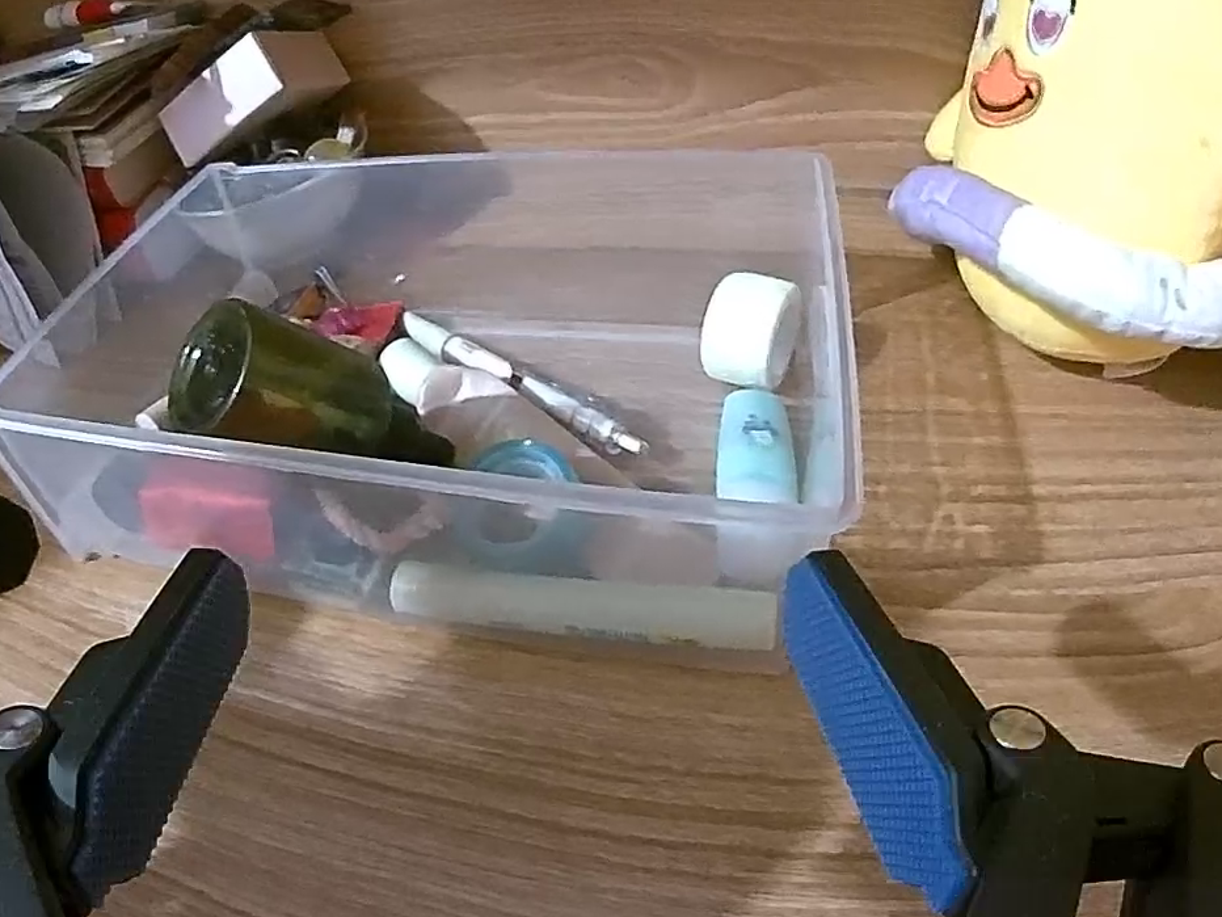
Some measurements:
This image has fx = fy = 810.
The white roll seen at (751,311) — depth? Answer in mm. approx. 261 millimeters
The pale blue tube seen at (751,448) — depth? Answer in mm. approx. 241 millimeters
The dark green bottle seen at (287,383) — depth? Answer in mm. approx. 205 millimeters
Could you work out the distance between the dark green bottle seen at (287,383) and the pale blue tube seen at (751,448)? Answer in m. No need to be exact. approx. 0.14 meters
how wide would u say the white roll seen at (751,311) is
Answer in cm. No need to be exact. approx. 3 centimeters
